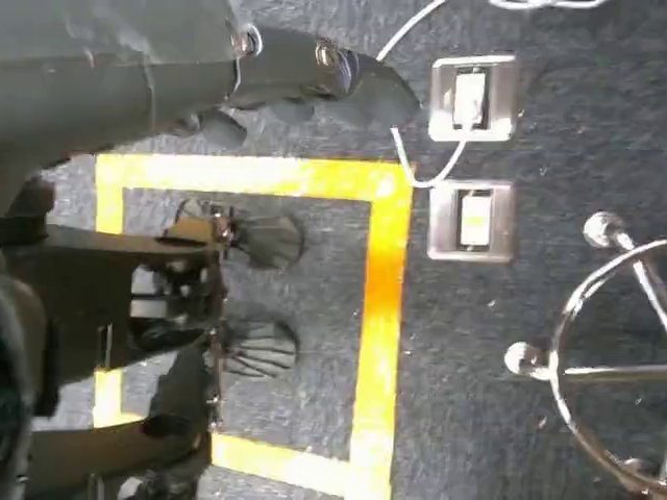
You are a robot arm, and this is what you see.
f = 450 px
The carpet at (x=594, y=125) sits 759 millimeters from the camera.
The depth at the point at (x=188, y=185) is 904 millimeters.
The point at (x=334, y=144) is at a depth of 851 millimeters.
The yellow tape square at (x=379, y=314) is at a depth of 854 millimeters.
Taking depth into account, the yellow tape square at (x=379, y=314) and the carpet at (x=594, y=125) are 486 millimeters apart.
